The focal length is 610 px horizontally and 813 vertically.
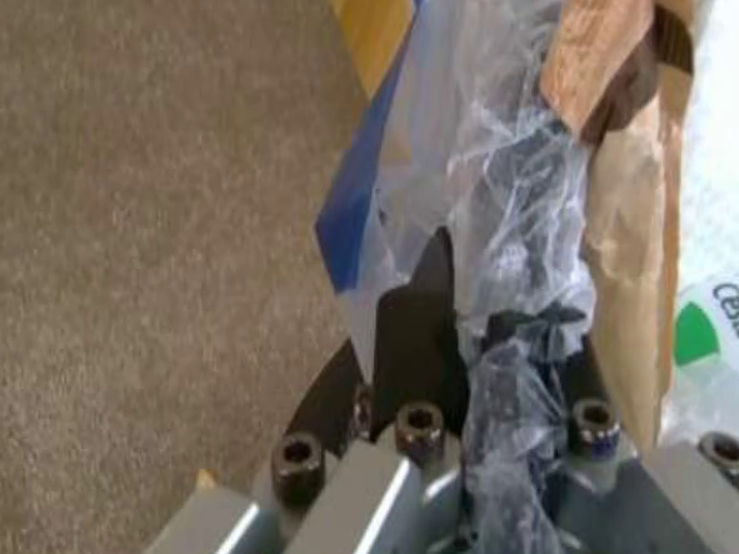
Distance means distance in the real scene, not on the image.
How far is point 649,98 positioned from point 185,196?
398 millimetres

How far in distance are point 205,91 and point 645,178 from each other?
446mm

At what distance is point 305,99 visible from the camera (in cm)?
53.7

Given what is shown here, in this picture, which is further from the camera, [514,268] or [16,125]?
[16,125]

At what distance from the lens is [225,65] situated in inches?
20.54

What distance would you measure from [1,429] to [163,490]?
9.2cm

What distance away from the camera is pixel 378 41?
547mm

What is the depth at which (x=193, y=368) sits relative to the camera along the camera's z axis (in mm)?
411

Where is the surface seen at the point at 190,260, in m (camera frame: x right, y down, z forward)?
(-0.126, -0.009, 0.441)

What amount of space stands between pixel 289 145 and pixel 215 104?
2.48 inches

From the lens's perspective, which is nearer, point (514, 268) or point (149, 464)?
point (514, 268)

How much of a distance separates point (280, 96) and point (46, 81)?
174 mm

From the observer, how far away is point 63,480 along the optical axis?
1.180 ft

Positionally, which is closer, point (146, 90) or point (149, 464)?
point (149, 464)

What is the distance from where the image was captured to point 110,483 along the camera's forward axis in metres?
0.367

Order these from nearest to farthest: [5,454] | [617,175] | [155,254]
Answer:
[617,175]
[5,454]
[155,254]

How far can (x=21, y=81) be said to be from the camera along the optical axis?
45.0 cm

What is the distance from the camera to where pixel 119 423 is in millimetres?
382

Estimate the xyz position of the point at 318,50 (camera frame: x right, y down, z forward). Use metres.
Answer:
(-0.046, -0.156, 0.566)

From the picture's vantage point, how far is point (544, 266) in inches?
4.47

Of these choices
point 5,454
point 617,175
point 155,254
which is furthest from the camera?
point 155,254

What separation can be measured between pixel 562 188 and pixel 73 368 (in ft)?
1.159

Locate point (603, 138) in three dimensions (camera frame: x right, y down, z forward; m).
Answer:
(0.043, -0.019, 0.110)
